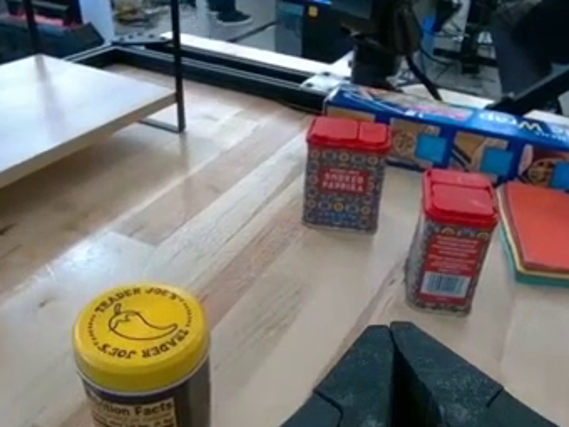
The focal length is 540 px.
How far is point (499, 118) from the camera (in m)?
0.554
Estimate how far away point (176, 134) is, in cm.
59.0
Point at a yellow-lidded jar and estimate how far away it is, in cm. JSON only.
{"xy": [141, 337], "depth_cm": 19.8}
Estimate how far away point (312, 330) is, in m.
0.364
